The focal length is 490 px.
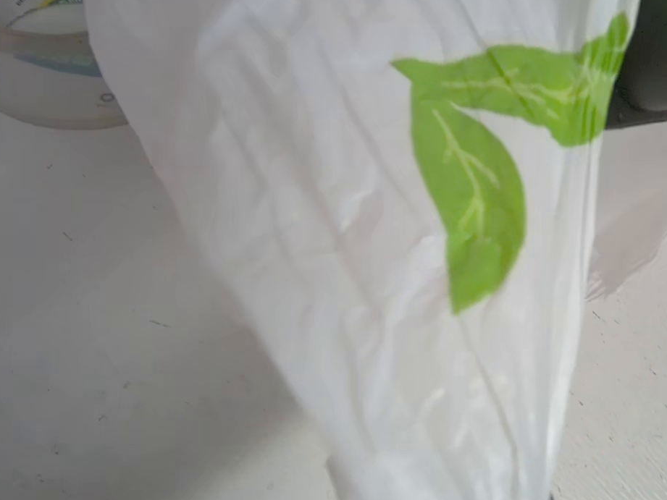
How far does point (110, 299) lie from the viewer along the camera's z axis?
274 millimetres

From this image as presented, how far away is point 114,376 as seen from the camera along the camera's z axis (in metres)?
0.260

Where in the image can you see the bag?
[321, 126]

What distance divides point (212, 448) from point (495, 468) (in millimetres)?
191

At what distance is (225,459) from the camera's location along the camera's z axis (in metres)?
0.247

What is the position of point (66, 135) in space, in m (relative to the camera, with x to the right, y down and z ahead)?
(-0.130, -0.057, 0.310)

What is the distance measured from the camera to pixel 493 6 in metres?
0.104

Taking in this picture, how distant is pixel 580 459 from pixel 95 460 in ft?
0.737

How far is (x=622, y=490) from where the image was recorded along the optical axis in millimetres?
240

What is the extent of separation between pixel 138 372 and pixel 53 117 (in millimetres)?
134

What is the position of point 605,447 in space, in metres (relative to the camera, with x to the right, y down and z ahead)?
(0.151, 0.107, 0.249)

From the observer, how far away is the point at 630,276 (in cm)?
29.2

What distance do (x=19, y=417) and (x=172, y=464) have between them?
0.200 ft

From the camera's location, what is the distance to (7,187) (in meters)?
0.296

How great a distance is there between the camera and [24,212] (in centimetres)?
29.1
